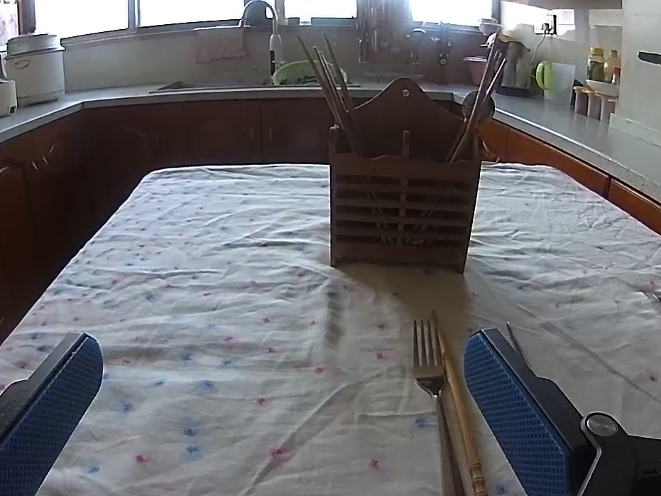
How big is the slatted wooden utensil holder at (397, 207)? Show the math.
True size ≈ 19.1 cm
Edge pixels: (400, 264), (408, 80)
Apparent size = √((408 - 400)² + (264 - 80)²) = 184 px
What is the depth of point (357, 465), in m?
0.217
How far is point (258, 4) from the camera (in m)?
1.953
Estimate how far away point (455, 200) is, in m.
0.400
